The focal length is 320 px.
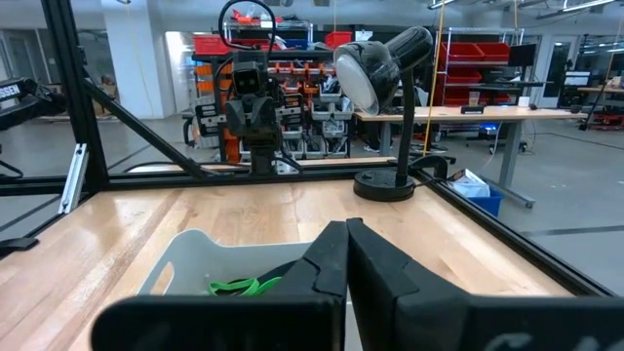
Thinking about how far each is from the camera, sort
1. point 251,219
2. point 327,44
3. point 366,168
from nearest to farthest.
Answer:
point 251,219
point 366,168
point 327,44

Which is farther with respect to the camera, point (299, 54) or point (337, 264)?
point (299, 54)

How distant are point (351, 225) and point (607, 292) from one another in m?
0.430

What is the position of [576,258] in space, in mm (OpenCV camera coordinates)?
(1592, 495, 1895)

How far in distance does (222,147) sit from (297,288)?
8.674ft

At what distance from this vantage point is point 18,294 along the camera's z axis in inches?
14.52

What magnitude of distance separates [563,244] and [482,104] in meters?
1.247

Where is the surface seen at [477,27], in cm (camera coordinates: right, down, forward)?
(241.2, -220.2, 462.4)

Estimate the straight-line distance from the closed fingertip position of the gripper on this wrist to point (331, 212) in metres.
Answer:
0.481

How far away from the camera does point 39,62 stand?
441.1cm

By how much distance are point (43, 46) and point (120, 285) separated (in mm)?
5691

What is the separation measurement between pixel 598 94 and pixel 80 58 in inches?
246.09

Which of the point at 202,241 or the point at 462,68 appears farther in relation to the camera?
the point at 462,68

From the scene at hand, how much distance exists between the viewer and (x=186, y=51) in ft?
16.238

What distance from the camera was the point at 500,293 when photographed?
370mm

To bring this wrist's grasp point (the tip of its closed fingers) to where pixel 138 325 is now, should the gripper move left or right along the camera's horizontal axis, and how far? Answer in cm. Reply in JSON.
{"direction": "left", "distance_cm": 3.0}

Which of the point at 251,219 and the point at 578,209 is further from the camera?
the point at 578,209

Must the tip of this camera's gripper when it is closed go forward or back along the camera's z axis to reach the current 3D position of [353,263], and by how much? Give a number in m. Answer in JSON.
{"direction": "back", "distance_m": 0.024}

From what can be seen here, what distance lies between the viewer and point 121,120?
65.3 centimetres

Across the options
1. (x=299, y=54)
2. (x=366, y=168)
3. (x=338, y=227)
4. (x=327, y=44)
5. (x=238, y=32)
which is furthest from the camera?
(x=238, y=32)

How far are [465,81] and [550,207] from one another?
5.672 ft

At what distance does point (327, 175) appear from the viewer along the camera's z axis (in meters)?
0.748

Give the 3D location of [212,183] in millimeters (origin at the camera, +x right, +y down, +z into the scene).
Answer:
(-230, 15, 715)

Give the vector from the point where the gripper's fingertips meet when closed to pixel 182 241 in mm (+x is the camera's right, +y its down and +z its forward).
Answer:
(-152, 51, 232)

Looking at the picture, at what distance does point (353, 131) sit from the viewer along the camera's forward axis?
9.087 feet

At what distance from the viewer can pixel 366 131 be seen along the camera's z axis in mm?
2732

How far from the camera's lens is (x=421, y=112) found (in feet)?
8.193
